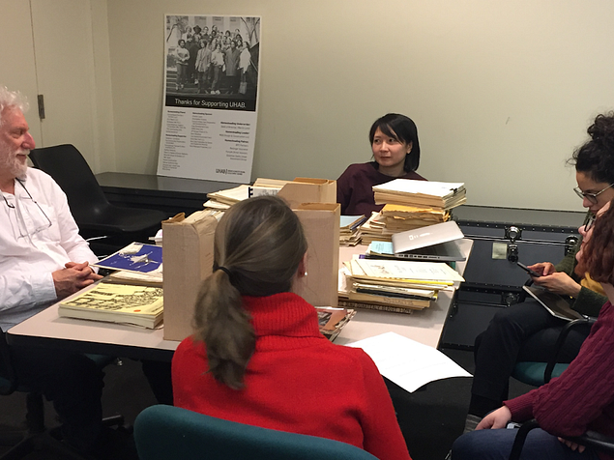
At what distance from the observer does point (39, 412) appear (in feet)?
8.38

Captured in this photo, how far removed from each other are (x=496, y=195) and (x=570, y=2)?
3.49 ft

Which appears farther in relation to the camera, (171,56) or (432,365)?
(171,56)

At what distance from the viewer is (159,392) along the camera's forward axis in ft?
8.39

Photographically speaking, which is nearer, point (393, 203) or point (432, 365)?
point (432, 365)

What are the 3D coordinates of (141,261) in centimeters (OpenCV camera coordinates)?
(-55, 11, 231)

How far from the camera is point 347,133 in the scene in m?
4.07

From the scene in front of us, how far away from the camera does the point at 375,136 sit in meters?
3.30

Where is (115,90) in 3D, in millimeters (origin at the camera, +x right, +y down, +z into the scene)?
(-1237, -900, 4501)

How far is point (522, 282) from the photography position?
3.39 meters

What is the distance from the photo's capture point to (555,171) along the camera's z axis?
3.73 m

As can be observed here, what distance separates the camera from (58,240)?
263cm

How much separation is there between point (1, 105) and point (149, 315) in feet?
3.42

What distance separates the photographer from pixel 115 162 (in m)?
4.59

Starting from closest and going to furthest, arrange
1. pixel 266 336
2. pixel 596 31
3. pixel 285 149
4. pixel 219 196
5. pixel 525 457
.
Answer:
pixel 266 336 → pixel 525 457 → pixel 219 196 → pixel 596 31 → pixel 285 149

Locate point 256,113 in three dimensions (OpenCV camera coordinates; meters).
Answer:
(-0.30, -0.70, 4.16)

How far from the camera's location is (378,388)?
1232 millimetres

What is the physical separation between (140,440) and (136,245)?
146 cm

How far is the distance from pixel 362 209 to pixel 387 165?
0.24 metres

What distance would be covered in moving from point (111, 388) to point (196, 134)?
1.77 m

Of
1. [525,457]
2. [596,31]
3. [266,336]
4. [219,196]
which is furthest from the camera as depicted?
[596,31]

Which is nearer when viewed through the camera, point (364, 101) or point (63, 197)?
point (63, 197)

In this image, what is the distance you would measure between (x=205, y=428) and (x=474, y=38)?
10.5 feet
